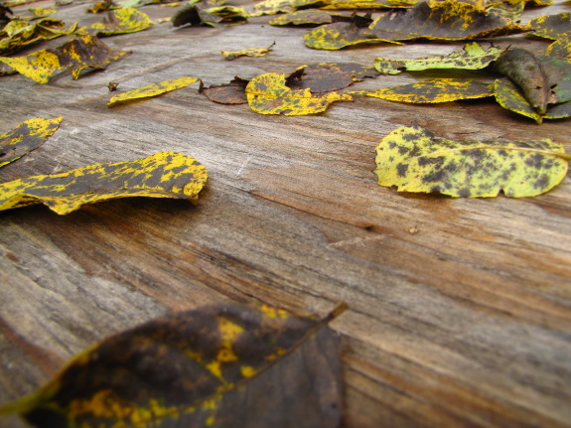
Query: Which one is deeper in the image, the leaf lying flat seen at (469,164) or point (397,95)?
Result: Point (397,95).
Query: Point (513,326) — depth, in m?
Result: 0.089 meters.
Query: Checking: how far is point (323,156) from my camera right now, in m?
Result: 0.143 meters.
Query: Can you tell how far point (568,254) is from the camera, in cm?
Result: 10.0 centimeters.
